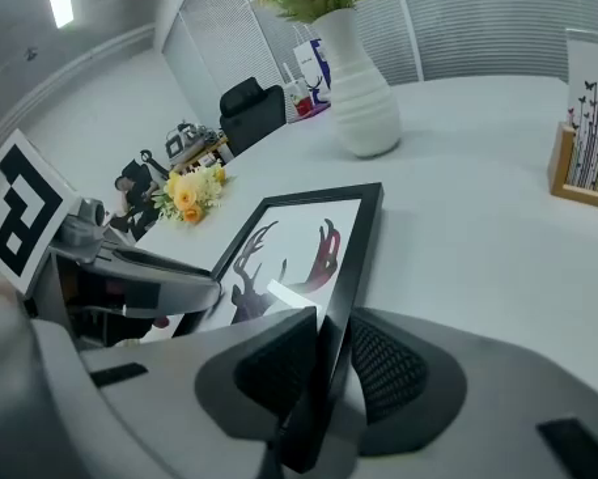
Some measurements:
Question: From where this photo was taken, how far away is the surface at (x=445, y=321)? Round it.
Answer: 4 inches

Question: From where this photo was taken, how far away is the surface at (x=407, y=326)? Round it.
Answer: 3 inches

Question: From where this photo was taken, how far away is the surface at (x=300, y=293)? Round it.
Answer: 6 inches

